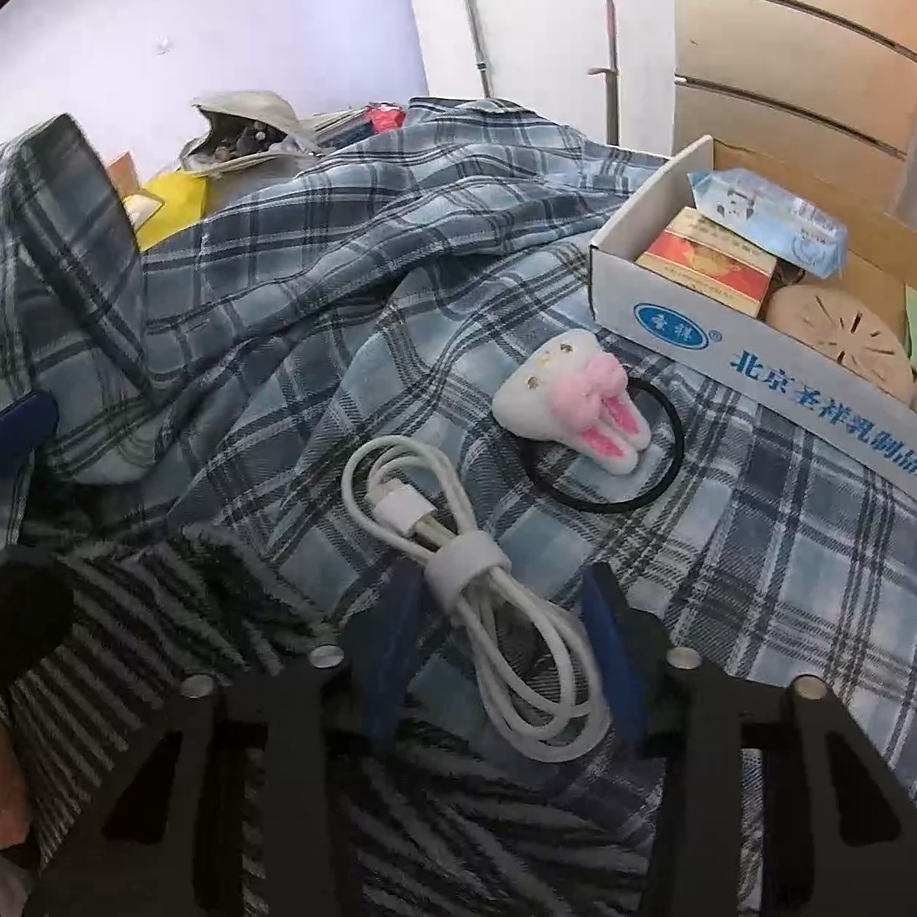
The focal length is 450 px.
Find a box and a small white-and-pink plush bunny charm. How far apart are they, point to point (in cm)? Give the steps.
Box: pixel (635, 302), depth ~ 16.0 cm
Small white-and-pink plush bunny charm: pixel (566, 394), depth ~ 13.7 cm
Offset across the image ~ 5.2 cm
Depth offset = 16.0 - 13.7 = 2.3 cm
Distance = sqrt(offset across the image**2 + depth offset**2) = sqrt(5.2**2 + 2.3**2) = 5.7 cm
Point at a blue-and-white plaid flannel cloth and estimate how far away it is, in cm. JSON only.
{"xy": [215, 371], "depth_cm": 15.6}
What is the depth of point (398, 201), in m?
0.23
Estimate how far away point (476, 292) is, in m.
0.20
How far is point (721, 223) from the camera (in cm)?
17.6
